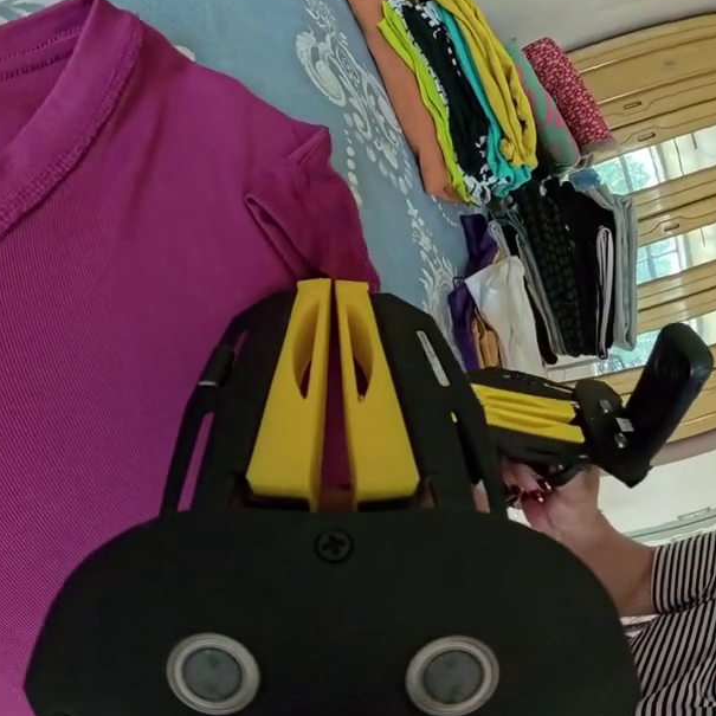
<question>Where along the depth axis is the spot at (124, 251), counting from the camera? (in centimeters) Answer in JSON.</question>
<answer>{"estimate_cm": 10.9}</answer>
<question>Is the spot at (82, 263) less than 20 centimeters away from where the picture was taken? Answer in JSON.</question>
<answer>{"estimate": true}</answer>
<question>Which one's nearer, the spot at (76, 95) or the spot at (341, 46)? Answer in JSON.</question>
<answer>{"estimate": "spot at (76, 95)"}</answer>
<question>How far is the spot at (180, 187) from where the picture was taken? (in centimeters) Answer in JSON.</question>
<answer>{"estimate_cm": 13.1}</answer>
